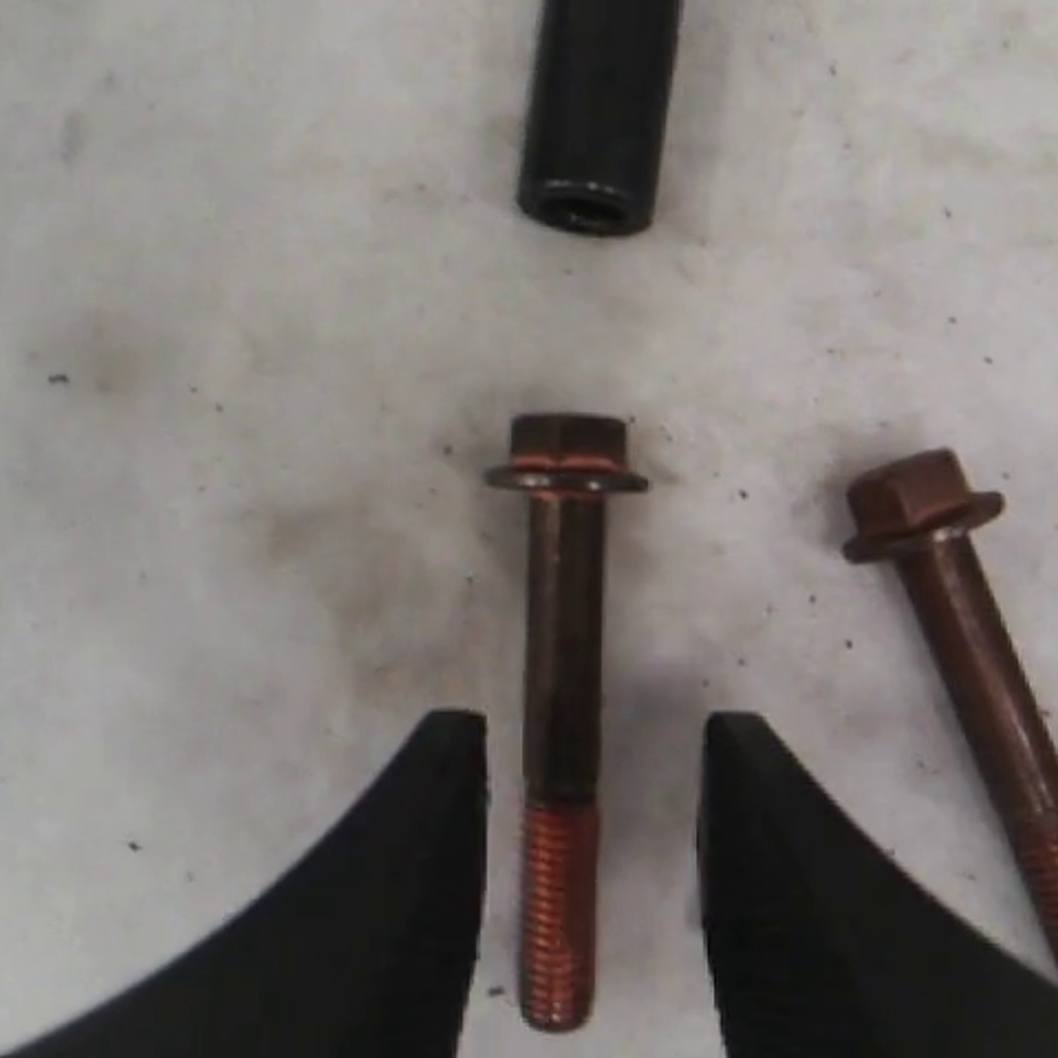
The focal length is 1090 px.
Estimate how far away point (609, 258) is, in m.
0.146
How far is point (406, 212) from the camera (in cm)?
14.5
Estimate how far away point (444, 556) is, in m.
0.142
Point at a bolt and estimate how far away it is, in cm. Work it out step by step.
Position in the image: (565, 457)
Endpoints: (563, 415), (595, 923)
Size in pixels = √((595 - 563)² + (923 - 415)²) = 509 px
Physical size ≈ 6.2 cm
Depth = focal length × physical size / size in pixels = 1090 × 6.2 / 509 = 13.3 cm
